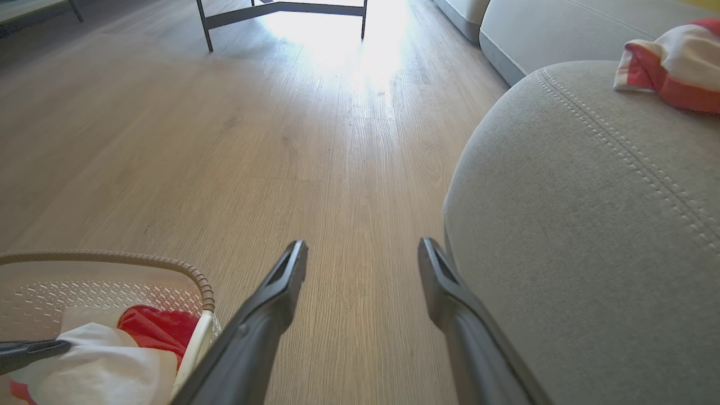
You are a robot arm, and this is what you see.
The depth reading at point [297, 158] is 67.4 cm.
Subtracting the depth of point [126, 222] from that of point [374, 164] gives 17.3 cm.
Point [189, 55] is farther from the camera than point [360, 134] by 29.4 cm.
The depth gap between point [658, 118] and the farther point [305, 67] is 86.8 cm.
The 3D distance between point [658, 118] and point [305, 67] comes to 105.8 cm.
